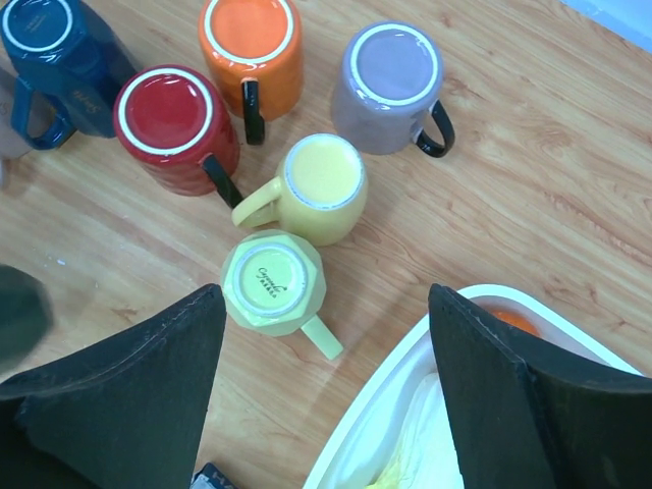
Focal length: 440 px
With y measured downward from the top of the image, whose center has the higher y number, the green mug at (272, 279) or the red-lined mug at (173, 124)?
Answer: the green mug
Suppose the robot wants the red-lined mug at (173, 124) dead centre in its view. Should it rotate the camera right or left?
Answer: left
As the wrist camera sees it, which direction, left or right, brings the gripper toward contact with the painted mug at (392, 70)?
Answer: right
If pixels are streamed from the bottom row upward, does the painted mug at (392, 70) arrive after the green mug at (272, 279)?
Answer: yes
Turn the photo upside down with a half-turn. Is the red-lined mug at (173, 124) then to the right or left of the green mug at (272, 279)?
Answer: right
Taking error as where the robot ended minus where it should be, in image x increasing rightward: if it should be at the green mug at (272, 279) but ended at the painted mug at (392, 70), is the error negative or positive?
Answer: positive
